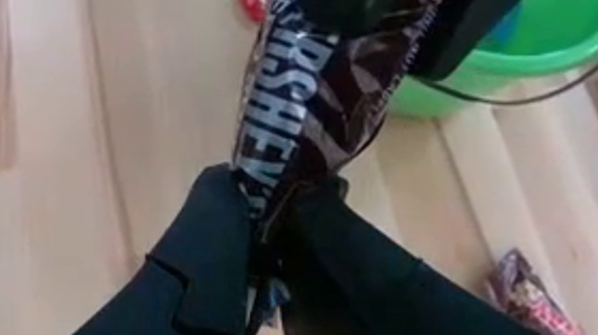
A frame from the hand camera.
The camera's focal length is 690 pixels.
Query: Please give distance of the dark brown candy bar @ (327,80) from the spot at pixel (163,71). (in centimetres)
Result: About 36 cm.
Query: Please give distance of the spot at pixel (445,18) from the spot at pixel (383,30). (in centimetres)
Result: About 1 cm.
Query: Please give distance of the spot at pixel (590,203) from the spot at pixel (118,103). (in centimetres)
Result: About 31 cm.
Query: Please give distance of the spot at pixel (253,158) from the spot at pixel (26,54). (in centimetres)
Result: About 38 cm.
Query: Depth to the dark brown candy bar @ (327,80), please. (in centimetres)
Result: About 9 cm.
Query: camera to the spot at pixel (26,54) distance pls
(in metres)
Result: About 0.43 m.
